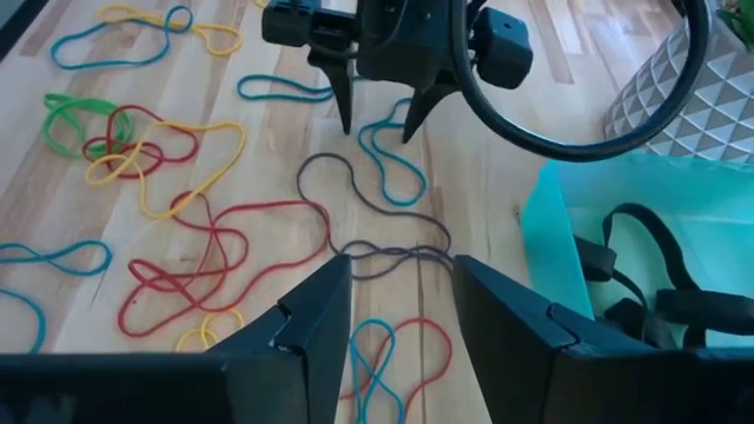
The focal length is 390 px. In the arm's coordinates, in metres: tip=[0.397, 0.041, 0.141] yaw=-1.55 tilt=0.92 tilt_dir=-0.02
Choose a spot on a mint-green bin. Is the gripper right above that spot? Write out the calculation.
Mint-green bin: at (698, 192)
Where the gripper would land: (378, 370)
Offset right in the image ≈ 0.254 m
Offset up in the image ≈ 0.132 m
Image right, in the arm's axes = (cos(yaw), sin(yaw)) = (cos(-1.55), sin(-1.55)) = (0.021, -1.000)
Image up, in the arm's axes = (-sin(yaw), cos(yaw)) = (1.000, 0.021)
Move = offset right × image right + offset up × image up = 0.254 × (0.021, -1.000) + 0.132 × (1.000, 0.021) = (0.137, -0.251) m
Target = tip + move = (0.397, 0.041) + (0.137, -0.251) = (0.534, -0.210) m
Distance to move = √(0.137² + (-0.251)²) = 0.286 m
Lined up (within 0.02 m)? 0.286 ≥ 0.02, so no
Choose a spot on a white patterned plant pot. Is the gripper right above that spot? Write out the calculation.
White patterned plant pot: at (708, 134)
Where the gripper would land: (378, 370)
Offset right in the image ≈ 0.237 m
Offset up in the image ≈ 0.152 m
Image right, in the arm's axes = (cos(yaw), sin(yaw)) = (cos(-1.55), sin(-1.55)) = (0.021, -1.000)
Image up, in the arm's axes = (-sin(yaw), cos(yaw)) = (1.000, 0.021)
Move = offset right × image right + offset up × image up = 0.237 × (0.021, -1.000) + 0.152 × (1.000, 0.021) = (0.157, -0.234) m
Target = tip + move = (0.397, 0.041) + (0.157, -0.234) = (0.554, -0.193) m
Distance to move = √(0.157² + (-0.234)²) = 0.282 m
Lined up (within 0.02 m)? 0.282 ≥ 0.02, so no
